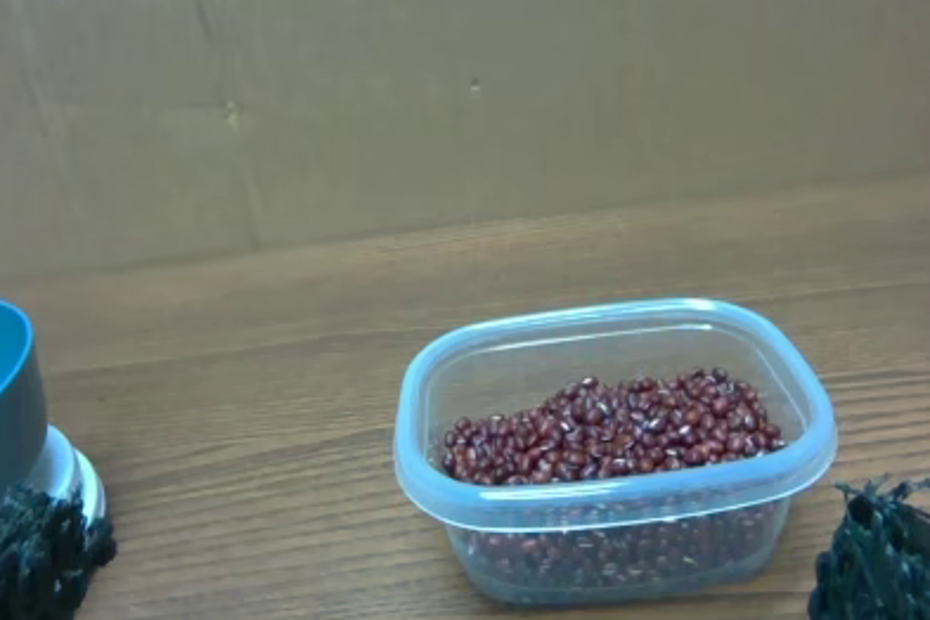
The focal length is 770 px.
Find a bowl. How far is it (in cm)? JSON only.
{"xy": [656, 533], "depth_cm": 26.3}
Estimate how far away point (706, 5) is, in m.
0.573
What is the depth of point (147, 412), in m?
0.448
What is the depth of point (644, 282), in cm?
51.1
